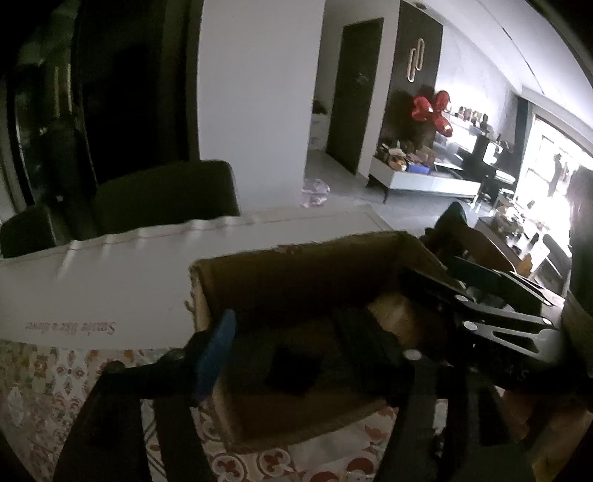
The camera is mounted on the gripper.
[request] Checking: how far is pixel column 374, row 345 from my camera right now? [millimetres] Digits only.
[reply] 80
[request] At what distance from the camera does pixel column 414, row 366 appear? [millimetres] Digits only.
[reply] 64
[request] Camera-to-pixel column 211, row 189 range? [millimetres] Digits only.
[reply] 489
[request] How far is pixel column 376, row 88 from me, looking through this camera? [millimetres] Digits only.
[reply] 1865
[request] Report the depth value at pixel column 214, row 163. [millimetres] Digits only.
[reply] 478
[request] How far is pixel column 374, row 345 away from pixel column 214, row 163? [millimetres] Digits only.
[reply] 514
